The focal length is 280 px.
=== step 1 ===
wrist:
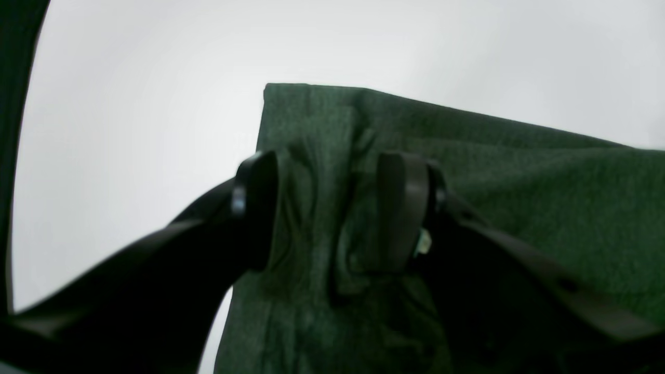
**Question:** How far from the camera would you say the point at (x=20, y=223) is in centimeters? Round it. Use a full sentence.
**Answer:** Along the camera's viewing axis, the point at (x=20, y=223) is 15cm out.

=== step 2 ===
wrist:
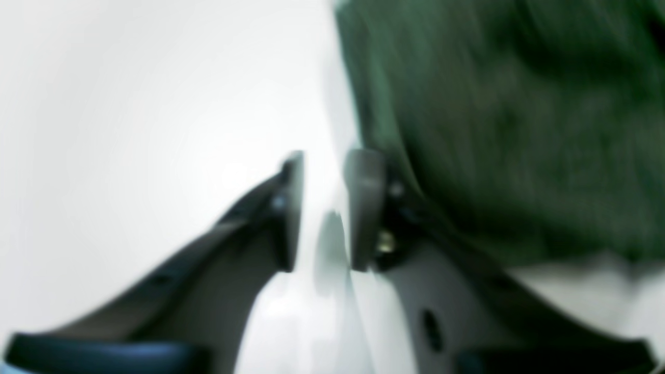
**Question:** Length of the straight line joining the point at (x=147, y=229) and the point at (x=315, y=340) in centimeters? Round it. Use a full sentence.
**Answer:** The point at (x=147, y=229) and the point at (x=315, y=340) are 12cm apart.

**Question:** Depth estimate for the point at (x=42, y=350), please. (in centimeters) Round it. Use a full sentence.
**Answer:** The point at (x=42, y=350) has a depth from the camera of 4cm.

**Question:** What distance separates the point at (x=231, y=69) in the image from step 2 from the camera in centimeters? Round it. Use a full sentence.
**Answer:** The point at (x=231, y=69) in the image from step 2 has a depth from the camera of 17cm.

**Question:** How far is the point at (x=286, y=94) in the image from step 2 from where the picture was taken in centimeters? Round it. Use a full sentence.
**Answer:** Seen from the camera, the point at (x=286, y=94) in the image from step 2 lies at a depth of 17cm.

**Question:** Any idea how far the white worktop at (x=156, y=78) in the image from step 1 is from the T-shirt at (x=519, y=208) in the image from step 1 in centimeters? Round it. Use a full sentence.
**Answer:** The white worktop at (x=156, y=78) in the image from step 1 and the T-shirt at (x=519, y=208) in the image from step 1 are 20cm apart.

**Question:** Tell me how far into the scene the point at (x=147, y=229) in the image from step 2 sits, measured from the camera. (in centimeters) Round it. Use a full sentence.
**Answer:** The distance between the lens and the point at (x=147, y=229) in the image from step 2 is 16cm.

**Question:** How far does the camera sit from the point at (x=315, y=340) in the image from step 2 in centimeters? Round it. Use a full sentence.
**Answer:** The distance between the lens and the point at (x=315, y=340) in the image from step 2 is 15cm.

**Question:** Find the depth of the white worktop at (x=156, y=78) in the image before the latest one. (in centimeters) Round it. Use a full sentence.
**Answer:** The distance from the camera to the white worktop at (x=156, y=78) in the image before the latest one is 15cm.

